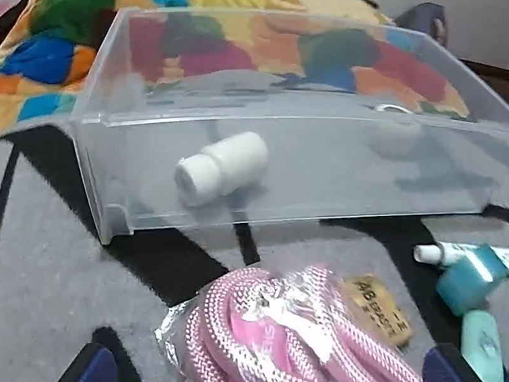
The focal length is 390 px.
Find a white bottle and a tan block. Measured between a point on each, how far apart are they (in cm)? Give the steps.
White bottle: at (223, 167), depth ≈ 17.6 cm
Tan block: at (381, 309), depth ≈ 17.7 cm
Difference in the image plane ≈ 9.9 cm
Depth difference = 17.7 - 17.6 = 0.1 cm
Total distance = sqrt(difference in the image plane^2 + depth difference^2) = sqrt(9.9^2 + 0.1^2) = 9.9 cm
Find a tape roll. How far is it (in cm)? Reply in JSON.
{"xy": [391, 135], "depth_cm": 17.8}
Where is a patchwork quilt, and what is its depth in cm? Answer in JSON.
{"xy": [207, 21], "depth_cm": 25.2}
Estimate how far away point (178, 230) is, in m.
0.204
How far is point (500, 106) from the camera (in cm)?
21.9
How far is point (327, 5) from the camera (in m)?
0.752
